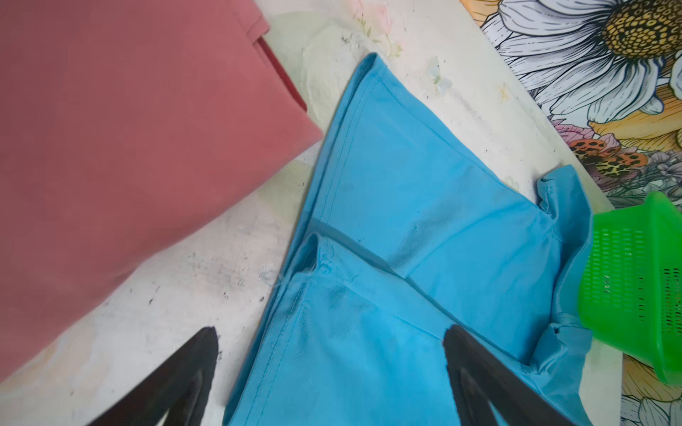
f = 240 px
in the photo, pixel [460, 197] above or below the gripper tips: Above.
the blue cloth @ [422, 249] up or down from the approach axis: Down.
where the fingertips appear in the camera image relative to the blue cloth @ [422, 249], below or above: Below.
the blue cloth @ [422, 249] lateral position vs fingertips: Right: 3.9 inches.
